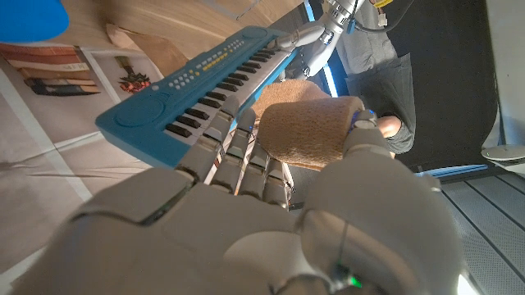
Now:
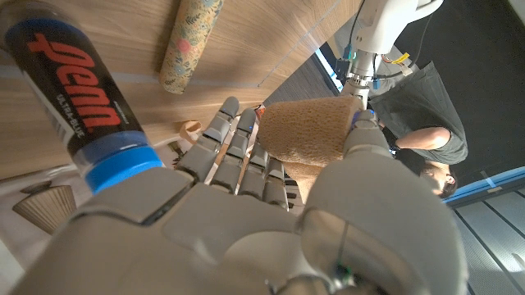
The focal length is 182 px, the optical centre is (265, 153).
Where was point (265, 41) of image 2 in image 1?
out of view
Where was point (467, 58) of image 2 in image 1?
[436, 60]
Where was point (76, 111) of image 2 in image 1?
out of view
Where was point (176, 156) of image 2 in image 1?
[125, 74]
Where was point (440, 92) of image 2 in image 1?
[407, 84]
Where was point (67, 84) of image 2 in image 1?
out of view
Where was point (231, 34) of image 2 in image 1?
out of view
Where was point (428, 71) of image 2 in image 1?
[404, 62]
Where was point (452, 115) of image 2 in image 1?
[410, 108]
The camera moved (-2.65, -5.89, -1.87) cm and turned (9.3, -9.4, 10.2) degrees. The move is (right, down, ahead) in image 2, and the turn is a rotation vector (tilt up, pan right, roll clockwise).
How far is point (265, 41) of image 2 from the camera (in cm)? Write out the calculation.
Match in image 1: out of view, so can't triangulate
Estimated depth ≈ 49.1 cm
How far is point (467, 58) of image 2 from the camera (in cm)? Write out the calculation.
Match in image 1: (436, 60)
Lens distortion: small, but non-square pixels can throw off triangulation
Estimated depth ≈ 131.3 cm
